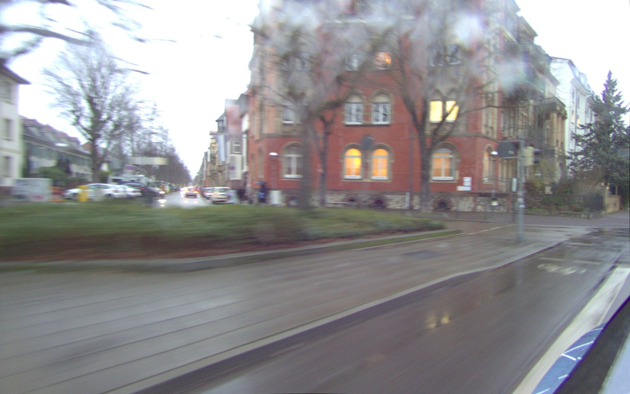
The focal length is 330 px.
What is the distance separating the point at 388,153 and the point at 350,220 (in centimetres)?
1586

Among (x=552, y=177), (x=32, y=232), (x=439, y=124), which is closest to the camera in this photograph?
(x=32, y=232)

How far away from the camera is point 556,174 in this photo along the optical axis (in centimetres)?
3008

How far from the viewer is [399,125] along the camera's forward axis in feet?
78.6

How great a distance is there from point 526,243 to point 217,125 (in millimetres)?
57331

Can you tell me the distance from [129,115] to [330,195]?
112 feet

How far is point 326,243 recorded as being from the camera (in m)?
7.38

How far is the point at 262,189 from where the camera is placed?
23.7 meters

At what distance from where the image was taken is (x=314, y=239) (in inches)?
294

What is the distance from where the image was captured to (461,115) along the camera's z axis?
2270cm

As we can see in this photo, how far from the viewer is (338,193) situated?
2466 cm

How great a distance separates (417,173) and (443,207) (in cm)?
299

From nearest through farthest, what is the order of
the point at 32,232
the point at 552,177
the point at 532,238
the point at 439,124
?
the point at 32,232 → the point at 532,238 → the point at 439,124 → the point at 552,177

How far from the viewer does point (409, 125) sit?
2379 centimetres

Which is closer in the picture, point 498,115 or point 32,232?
point 32,232

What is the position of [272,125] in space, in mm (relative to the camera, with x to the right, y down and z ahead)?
(-2896, -4918, 24568)

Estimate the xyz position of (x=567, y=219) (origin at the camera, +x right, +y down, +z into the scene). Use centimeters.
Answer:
(1416, 139, 1794)

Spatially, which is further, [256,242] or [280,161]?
[280,161]

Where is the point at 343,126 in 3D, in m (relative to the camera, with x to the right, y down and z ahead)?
(2.43, -4.81, 24.60)

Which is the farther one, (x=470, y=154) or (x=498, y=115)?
(x=498, y=115)

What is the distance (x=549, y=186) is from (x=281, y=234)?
2999cm

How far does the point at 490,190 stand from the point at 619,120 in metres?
17.9

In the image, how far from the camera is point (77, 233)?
207 inches
